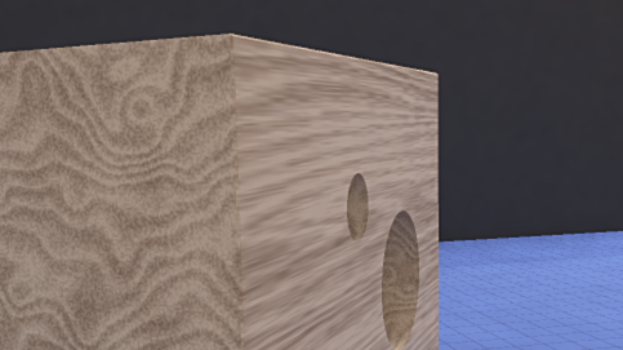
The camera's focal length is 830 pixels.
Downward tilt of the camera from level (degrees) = 3
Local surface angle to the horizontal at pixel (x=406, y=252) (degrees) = 75
